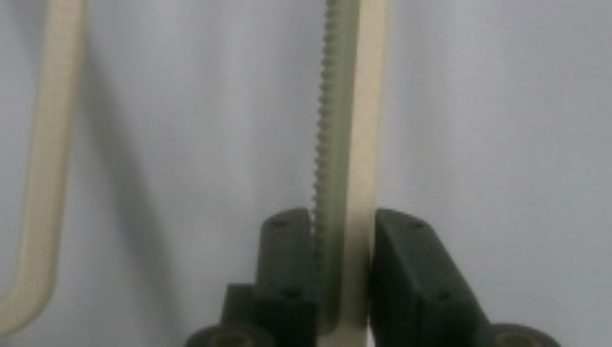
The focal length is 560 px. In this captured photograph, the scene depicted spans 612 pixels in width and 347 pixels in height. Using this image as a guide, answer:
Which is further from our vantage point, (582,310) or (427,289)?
(582,310)

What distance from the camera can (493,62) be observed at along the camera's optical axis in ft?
0.493

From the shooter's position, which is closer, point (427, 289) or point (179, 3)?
point (427, 289)

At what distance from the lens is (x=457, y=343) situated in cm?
7.2

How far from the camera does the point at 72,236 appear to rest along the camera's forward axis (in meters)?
0.145

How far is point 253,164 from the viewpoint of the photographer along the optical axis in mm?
147

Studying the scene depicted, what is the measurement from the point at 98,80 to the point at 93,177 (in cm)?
2.5

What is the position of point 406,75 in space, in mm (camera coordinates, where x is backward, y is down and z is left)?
(-149, -25, -26)

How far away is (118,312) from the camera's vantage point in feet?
0.484

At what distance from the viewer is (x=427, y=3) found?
148 mm

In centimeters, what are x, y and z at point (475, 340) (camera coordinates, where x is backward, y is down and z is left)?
(-6.9, 2.1, -2.1)

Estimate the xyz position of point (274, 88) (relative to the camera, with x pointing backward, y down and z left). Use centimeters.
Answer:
(-14.7, -2.2, 0.8)

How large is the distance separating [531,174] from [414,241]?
0.080 metres

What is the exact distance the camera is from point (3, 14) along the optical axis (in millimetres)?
141

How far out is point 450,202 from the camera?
15.1 centimetres

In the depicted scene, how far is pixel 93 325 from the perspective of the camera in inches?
5.79

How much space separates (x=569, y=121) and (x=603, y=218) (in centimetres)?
2.9

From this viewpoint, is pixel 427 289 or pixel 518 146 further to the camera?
pixel 518 146

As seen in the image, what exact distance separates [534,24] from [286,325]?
0.116 m

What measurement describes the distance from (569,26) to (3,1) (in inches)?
5.75
